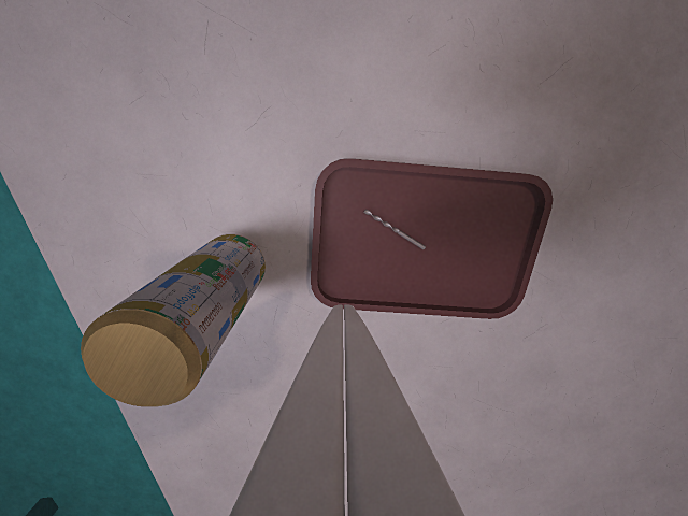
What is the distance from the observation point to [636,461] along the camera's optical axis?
345 mm

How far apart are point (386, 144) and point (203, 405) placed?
30.9 cm

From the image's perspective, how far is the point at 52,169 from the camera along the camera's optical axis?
233 mm

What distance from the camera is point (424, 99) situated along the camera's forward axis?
0.721 feet

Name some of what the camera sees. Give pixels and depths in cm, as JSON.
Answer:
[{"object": "can", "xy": [172, 325], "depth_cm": 13.1}, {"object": "tray", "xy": [442, 214], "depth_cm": 24.5}]

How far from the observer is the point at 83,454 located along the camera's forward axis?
4.185 feet

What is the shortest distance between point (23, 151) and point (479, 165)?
35.0 cm

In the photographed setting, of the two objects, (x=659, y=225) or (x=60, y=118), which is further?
(x=659, y=225)

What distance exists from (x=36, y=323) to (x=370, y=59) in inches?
56.95

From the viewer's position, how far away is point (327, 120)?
22.4 centimetres

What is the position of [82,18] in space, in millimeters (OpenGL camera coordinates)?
(-175, 160, -201)

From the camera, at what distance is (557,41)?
0.685ft

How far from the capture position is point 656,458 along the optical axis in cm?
34.4

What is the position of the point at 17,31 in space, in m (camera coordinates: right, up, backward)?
(-0.220, 0.153, -0.203)

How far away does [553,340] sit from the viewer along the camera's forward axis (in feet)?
0.950

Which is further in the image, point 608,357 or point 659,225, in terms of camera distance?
point 608,357

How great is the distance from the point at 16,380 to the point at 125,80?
155.0 cm

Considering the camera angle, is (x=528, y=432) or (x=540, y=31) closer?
(x=540, y=31)
